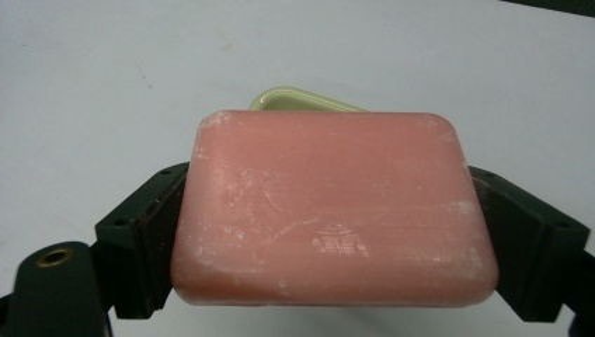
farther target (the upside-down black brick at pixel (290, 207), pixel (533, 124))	Not visible
the soap at pixel (330, 211) distance from lens	7.1 cm
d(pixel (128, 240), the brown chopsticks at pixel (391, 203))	No brown chopsticks visible
